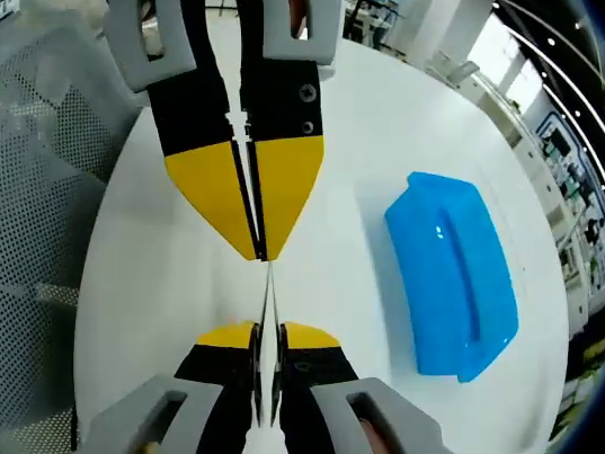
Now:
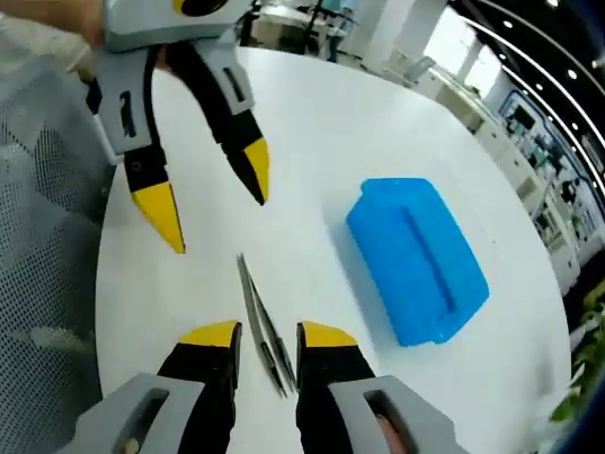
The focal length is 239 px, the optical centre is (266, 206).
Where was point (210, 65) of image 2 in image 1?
moved
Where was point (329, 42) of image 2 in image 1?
[372, 33]
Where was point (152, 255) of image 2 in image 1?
[156, 228]
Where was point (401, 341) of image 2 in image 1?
[420, 368]
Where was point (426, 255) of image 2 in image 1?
[461, 269]
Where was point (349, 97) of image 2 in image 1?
[395, 86]
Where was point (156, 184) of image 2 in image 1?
moved
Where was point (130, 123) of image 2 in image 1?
moved
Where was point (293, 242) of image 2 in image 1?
[322, 234]
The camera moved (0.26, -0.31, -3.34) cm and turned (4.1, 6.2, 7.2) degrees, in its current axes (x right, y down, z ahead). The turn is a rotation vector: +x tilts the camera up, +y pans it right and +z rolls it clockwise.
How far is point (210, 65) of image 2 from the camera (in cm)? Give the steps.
In image 1: it moved, so can't triangulate
Estimated depth ≈ 12.3 cm
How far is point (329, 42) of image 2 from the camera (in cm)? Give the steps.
In image 1: (372, 33)
Lens distortion: too large to triangulate
Estimated depth ≈ 180.2 cm
